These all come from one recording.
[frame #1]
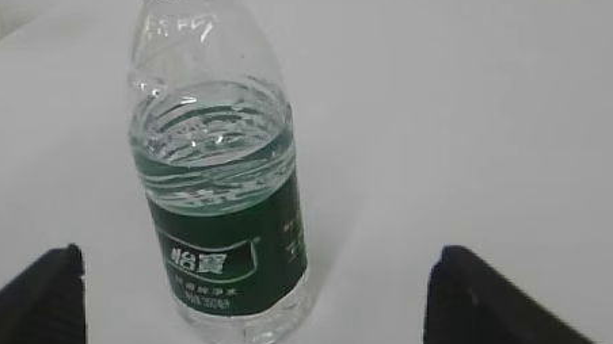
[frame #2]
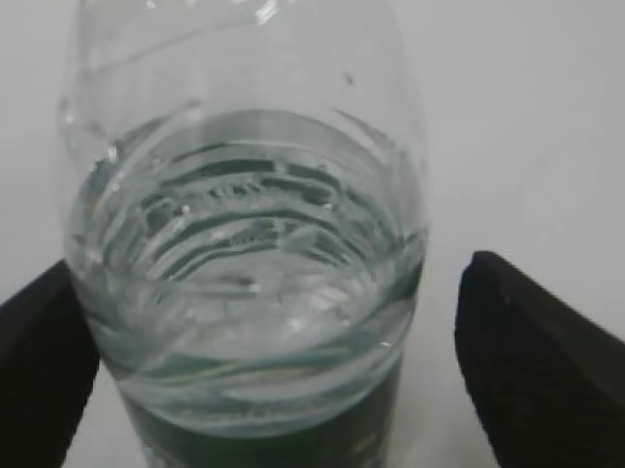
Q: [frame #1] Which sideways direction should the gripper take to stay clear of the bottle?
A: right
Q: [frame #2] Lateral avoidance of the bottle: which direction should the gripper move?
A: right
